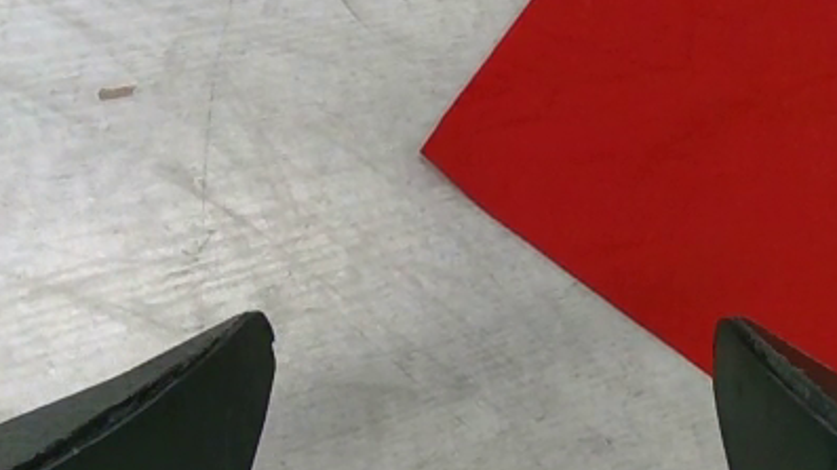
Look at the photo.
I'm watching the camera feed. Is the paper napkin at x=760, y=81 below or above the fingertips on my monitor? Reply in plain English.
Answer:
The paper napkin at x=760, y=81 appears above the fingertips in the picture.
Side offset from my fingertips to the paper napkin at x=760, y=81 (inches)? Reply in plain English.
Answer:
The off-center distance of the paper napkin at x=760, y=81 from the gripper centerline is 3.6 inches to the right.
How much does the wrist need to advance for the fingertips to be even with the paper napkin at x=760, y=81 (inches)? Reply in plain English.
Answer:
In the pointing direction, the distance still to close between the jaws and the paper napkin at x=760, y=81 is 6.3 inches.
